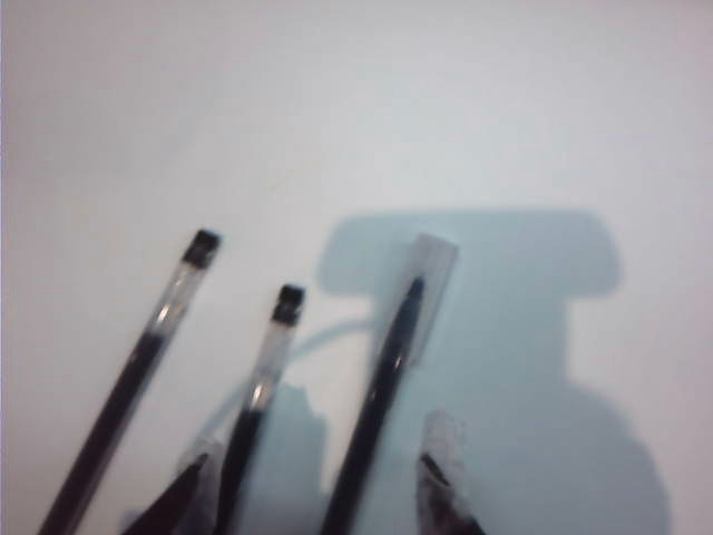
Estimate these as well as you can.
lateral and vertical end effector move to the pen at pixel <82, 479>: Left by 7.8 centimeters, down by 5.6 centimeters.
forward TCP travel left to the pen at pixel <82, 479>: 3.5 centimeters.
